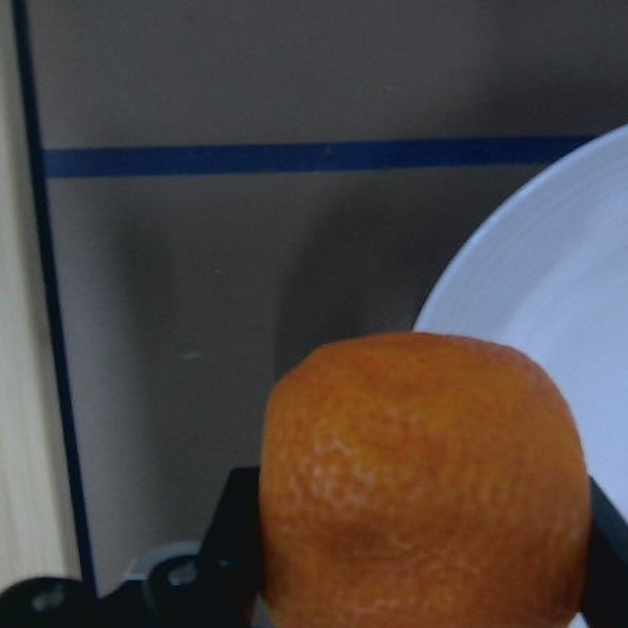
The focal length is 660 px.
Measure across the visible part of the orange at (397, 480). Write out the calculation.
Physical size ≈ 6.4 cm
Edges: (259, 480), (588, 480)
Size in the image = 588 - 259 = 329 px
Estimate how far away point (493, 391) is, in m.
0.131
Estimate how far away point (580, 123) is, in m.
0.234
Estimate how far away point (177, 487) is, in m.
0.263
